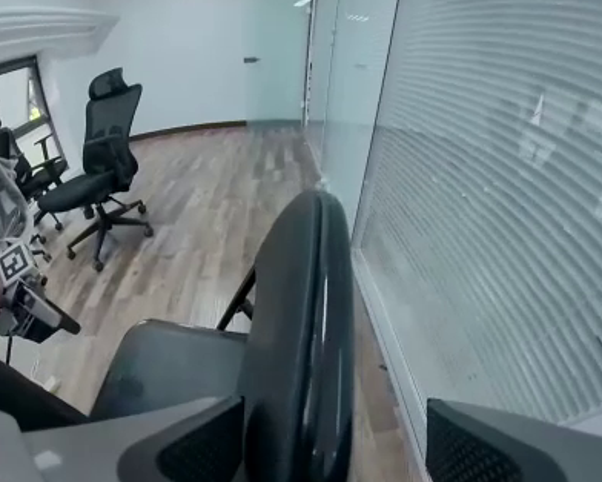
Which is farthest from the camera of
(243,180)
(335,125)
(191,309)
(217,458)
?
(243,180)

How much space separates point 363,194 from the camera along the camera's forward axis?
114.4 cm

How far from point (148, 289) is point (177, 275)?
0.18m

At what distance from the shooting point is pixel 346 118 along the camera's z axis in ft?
4.58

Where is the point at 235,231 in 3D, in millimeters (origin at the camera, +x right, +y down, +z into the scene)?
(-435, -72, 1564)

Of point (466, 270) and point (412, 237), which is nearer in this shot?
point (466, 270)

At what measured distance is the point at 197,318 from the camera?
1.02m

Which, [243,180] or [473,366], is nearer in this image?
[473,366]

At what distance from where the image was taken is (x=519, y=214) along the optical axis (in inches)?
12.95

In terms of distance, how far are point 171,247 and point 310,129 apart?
2.23 metres

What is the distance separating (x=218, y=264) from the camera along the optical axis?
4.279 feet

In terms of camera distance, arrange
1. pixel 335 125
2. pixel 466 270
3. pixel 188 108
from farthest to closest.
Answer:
1. pixel 188 108
2. pixel 335 125
3. pixel 466 270

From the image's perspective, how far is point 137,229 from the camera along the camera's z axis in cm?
166.7

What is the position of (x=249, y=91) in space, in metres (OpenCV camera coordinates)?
(-0.869, -2.454, 3.617)

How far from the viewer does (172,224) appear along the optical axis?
1.67 meters

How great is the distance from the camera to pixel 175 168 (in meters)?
2.66

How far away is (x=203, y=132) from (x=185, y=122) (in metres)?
0.39

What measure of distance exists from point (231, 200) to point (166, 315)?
1108 mm

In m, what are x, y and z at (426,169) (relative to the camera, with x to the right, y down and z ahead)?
(0.370, -0.230, 0.646)

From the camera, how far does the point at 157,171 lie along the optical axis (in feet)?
8.70

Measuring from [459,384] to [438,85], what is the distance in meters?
0.83

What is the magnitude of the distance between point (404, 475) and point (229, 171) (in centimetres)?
268.5

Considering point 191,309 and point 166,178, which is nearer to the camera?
point 191,309
